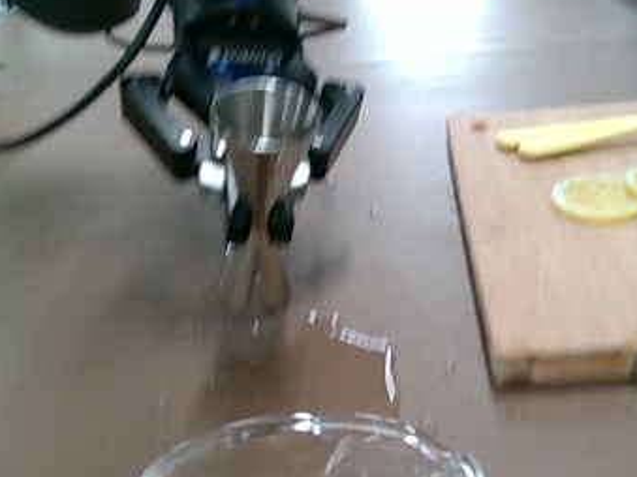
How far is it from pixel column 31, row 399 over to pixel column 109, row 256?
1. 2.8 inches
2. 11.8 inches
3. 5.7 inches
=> 3
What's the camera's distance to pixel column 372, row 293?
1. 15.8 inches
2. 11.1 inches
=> 1
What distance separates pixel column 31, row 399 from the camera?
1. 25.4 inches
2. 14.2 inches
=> 2
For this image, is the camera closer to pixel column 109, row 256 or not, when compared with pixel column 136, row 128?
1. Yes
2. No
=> 2
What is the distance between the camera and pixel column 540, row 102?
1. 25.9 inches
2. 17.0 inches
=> 1
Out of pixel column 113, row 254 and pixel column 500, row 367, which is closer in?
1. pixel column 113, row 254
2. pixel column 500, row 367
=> 2
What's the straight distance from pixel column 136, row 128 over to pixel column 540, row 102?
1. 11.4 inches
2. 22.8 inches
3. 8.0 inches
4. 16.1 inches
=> 4
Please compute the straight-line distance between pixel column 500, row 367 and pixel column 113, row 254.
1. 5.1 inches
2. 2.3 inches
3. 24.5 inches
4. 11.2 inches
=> 4
